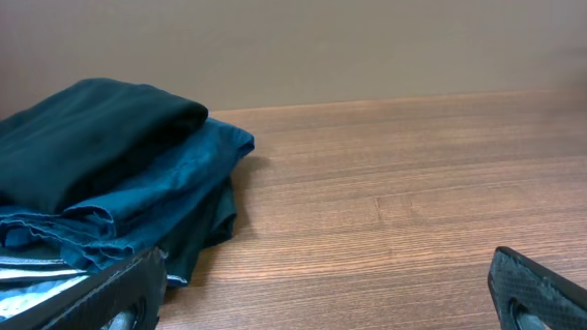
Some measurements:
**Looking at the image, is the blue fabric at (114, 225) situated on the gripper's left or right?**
left

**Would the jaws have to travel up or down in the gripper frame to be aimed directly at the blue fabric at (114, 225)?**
down

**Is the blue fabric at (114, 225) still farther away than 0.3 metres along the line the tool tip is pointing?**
no

